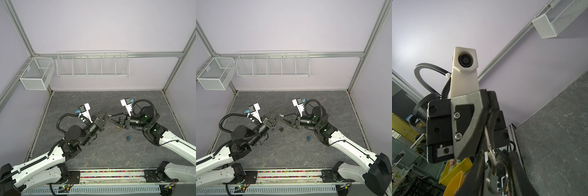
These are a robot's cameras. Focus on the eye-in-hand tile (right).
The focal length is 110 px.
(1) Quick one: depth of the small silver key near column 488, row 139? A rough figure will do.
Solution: 9 centimetres
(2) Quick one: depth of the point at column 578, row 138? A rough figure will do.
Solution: 39 centimetres
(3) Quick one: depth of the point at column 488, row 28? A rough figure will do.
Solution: 57 centimetres
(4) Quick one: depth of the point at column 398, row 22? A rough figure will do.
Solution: 59 centimetres
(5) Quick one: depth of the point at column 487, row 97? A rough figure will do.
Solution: 8 centimetres
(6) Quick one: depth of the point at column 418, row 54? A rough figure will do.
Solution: 64 centimetres
